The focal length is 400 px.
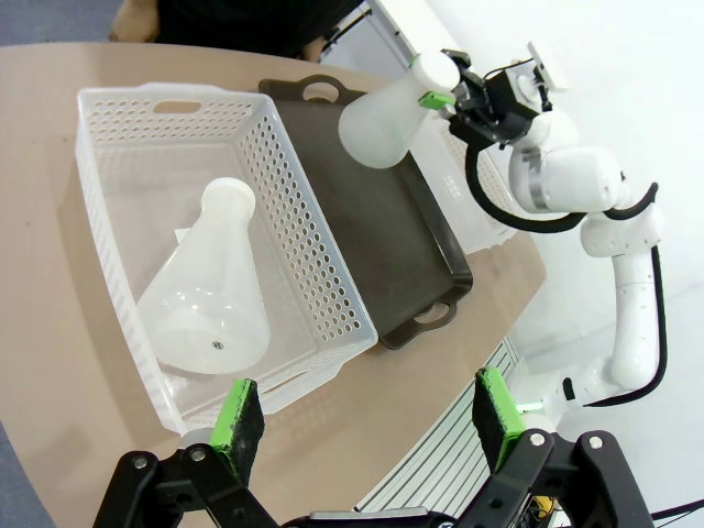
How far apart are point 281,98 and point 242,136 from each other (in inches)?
5.44

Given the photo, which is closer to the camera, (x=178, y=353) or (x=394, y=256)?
(x=178, y=353)

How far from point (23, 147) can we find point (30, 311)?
0.506ft

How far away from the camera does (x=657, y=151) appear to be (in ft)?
3.78

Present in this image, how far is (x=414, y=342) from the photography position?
0.54 meters

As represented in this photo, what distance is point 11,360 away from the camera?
21.3cm

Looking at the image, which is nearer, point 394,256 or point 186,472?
point 186,472

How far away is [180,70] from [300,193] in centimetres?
23.4

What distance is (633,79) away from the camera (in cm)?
112.7

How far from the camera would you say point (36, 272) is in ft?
0.81

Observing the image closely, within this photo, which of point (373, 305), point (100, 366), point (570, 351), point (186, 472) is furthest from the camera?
point (570, 351)

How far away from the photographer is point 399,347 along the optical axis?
46.9cm

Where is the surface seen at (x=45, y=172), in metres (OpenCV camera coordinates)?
(-0.274, -0.087, 0.274)

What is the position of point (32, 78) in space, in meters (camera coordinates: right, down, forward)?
(-0.328, -0.196, 0.278)

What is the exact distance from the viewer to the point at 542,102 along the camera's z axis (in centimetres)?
43.1

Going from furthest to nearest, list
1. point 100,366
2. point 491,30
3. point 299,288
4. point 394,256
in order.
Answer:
point 491,30
point 394,256
point 299,288
point 100,366

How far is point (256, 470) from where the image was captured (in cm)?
32.1

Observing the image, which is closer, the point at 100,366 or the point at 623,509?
the point at 623,509

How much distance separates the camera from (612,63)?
1.16 metres

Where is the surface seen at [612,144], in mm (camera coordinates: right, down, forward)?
(1019, -488, 1271)

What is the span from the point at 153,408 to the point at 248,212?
0.20m

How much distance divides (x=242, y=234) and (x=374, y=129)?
0.717 ft

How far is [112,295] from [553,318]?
1.76 metres
